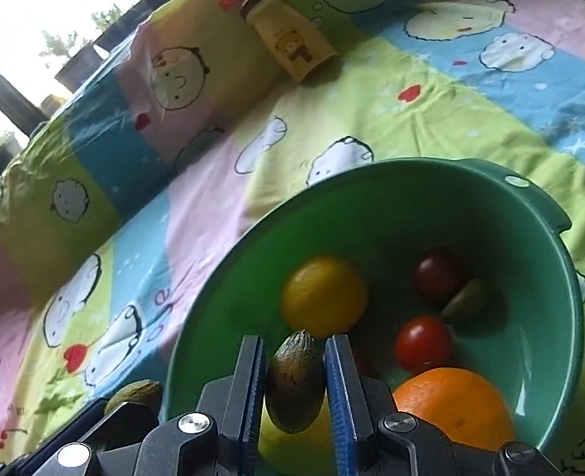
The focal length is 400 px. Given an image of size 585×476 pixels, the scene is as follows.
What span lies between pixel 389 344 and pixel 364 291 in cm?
3.5

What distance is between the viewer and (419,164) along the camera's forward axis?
19.3cm

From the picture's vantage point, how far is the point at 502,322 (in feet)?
0.61

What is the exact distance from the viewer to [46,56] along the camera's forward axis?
1.04 m

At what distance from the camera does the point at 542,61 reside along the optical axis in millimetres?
294

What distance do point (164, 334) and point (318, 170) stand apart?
0.20 meters

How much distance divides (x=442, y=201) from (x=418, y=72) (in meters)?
0.24

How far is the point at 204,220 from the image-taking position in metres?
0.42

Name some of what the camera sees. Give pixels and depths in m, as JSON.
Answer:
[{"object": "lemon", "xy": [325, 291], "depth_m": 0.222}, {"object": "green bowl", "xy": [551, 318], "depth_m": 0.142}, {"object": "small dark-green oval fruit", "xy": [295, 388], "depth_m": 0.106}]

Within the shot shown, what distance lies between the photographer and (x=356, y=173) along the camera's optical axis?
21.8cm

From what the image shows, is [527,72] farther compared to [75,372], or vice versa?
[75,372]

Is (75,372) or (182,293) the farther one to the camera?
(75,372)

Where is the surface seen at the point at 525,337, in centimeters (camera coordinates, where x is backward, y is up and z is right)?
(-17.1, -4.9, 11.6)

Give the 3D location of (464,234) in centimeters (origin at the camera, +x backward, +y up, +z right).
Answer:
(-20.0, 0.2, 9.2)

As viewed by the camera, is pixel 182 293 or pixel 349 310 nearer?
pixel 349 310

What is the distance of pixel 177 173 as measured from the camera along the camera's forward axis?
22.03 inches

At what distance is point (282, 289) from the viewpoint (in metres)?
0.23

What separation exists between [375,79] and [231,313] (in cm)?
30.0
